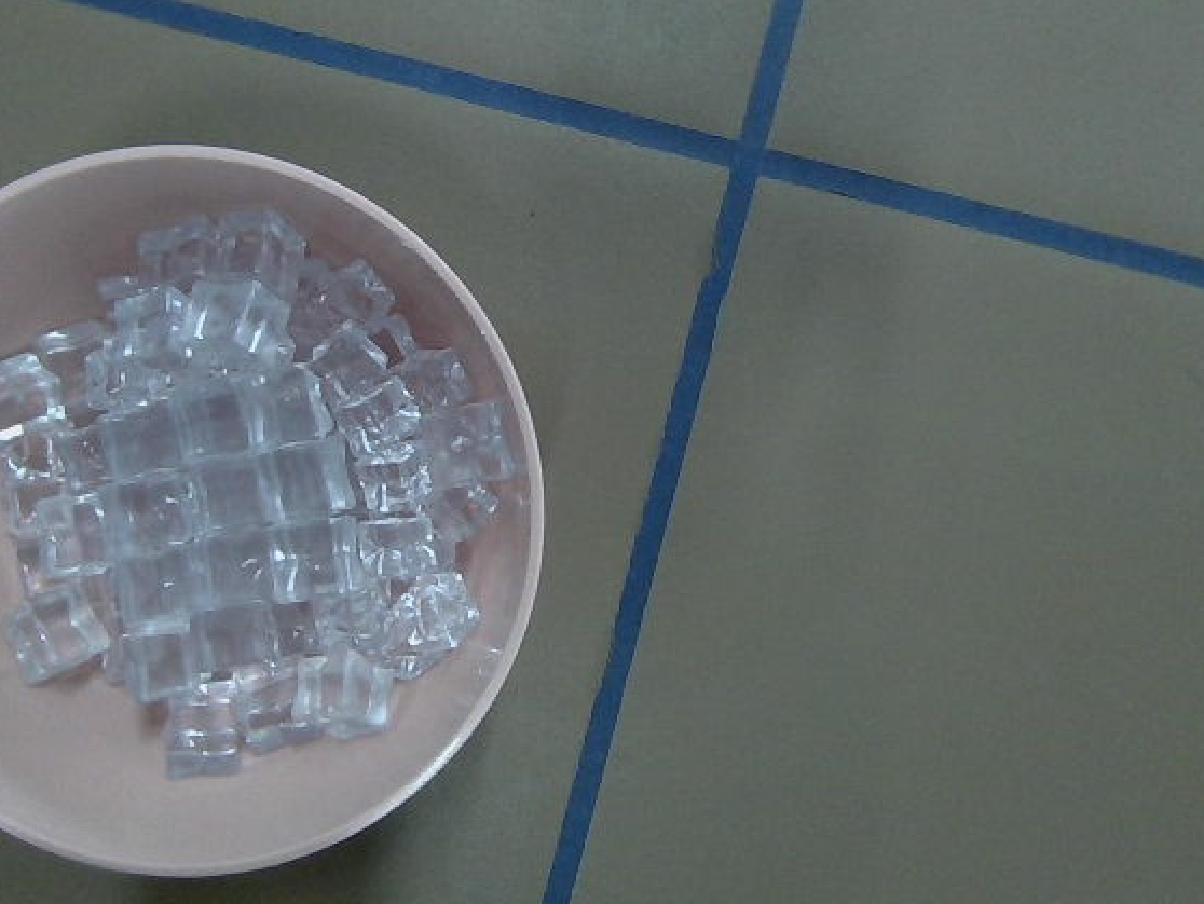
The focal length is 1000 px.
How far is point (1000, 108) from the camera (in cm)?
36.3
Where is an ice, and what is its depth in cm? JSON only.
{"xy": [7, 393], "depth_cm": 31.8}
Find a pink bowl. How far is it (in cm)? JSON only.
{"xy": [59, 762], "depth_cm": 30.8}
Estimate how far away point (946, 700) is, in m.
0.37
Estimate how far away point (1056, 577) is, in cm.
36.9
